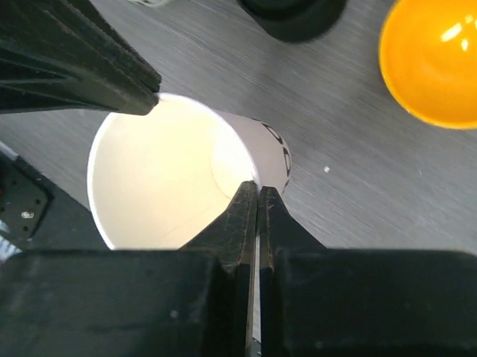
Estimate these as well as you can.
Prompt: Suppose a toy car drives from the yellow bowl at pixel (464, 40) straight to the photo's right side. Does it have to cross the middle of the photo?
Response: no

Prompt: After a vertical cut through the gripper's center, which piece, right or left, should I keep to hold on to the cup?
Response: left

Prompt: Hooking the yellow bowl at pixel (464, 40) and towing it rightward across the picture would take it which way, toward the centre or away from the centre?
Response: away from the centre

